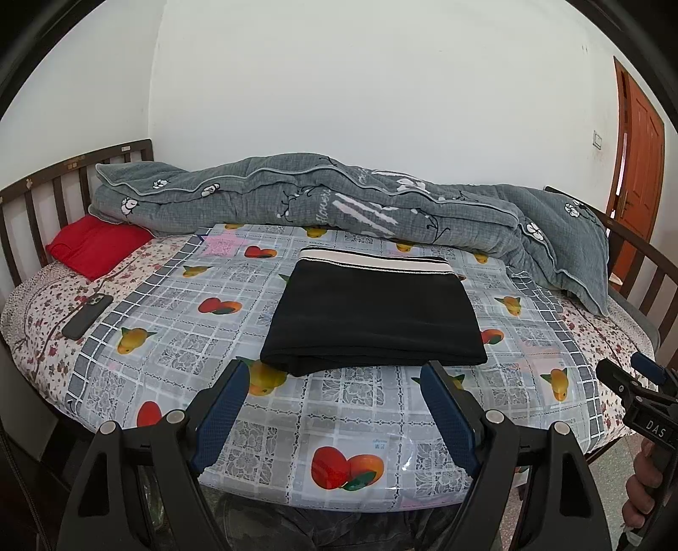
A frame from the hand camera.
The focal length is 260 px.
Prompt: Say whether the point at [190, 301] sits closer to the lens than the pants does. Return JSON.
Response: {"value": false}

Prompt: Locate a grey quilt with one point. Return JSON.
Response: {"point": [339, 204]}

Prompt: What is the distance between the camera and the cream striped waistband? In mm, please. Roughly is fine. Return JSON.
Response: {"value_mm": 506}

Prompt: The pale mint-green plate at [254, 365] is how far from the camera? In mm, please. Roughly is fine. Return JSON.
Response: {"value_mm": null}

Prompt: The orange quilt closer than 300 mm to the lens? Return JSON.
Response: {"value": null}

